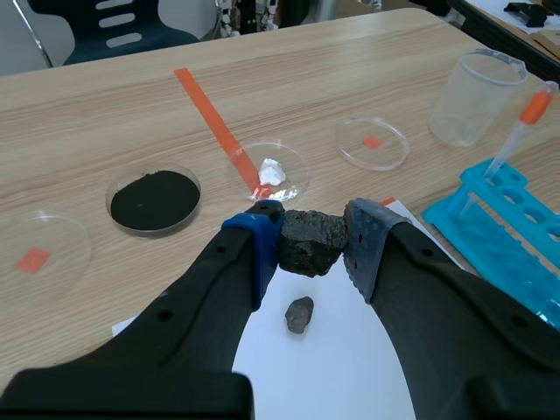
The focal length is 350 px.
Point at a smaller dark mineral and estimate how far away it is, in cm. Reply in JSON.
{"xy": [299, 314], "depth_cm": 26.2}
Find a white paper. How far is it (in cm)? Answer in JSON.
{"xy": [341, 360], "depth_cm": 26.2}
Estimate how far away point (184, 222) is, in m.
0.323
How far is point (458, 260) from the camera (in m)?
0.331
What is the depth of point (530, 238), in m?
0.267
